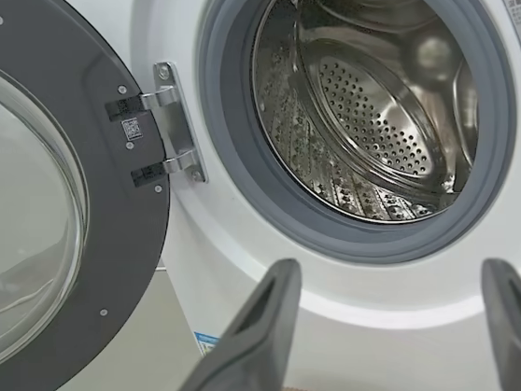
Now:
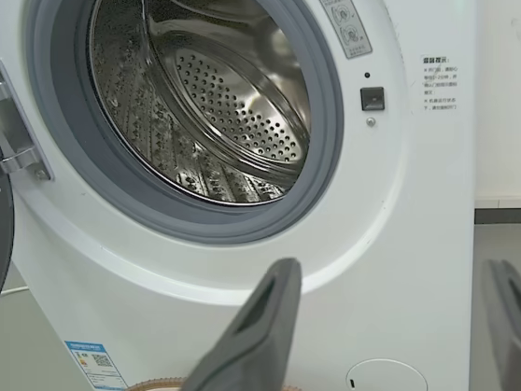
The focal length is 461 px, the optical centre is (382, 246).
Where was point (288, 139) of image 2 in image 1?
[419, 152]
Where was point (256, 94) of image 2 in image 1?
[393, 104]
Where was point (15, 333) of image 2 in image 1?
[145, 312]
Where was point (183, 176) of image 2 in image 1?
[316, 183]
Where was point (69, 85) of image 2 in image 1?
[233, 92]
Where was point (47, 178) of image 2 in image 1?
[201, 180]
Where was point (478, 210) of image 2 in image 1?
out of view
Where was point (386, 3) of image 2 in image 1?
out of view
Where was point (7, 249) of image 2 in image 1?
[160, 245]
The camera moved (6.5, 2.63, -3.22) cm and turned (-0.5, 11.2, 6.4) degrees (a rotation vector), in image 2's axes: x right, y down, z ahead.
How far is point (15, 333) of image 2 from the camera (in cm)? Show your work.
Same point in image 1: (145, 312)
Lens distortion: too large to triangulate
Depth: about 96.2 cm
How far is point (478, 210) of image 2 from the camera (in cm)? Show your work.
Same point in image 1: out of view, so can't triangulate
Depth: about 113.6 cm
